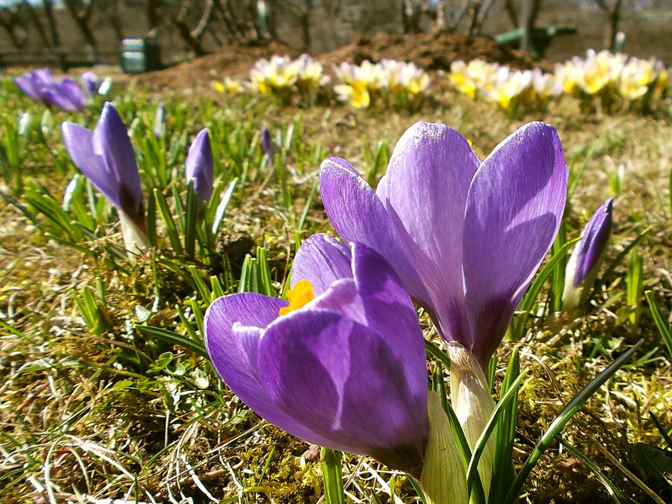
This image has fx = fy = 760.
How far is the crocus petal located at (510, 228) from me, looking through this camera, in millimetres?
~148 mm.
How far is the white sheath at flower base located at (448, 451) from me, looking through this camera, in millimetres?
~149 mm.
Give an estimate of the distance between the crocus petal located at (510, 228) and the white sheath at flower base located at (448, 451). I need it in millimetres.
~45 mm.
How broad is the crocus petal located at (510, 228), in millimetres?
~17 mm.
